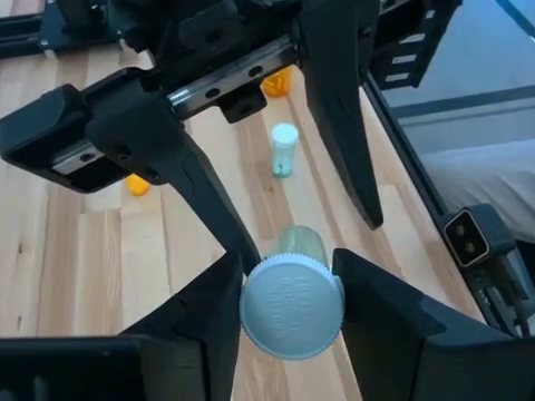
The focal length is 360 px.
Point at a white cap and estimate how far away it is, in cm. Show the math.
Location: (292, 291)
Edge pixels: (292, 254), (292, 359)
Span in pixels = 359 − 254 = 105 px
True span ≈ 2.6 cm
Distance = focal length × true span / span in pixels = 360 × 2.6 / 105 = 8.9 cm
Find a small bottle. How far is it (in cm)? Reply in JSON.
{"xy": [285, 133], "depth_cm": 35.7}
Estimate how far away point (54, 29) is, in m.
0.515
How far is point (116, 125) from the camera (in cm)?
12.5
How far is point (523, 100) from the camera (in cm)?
162.1
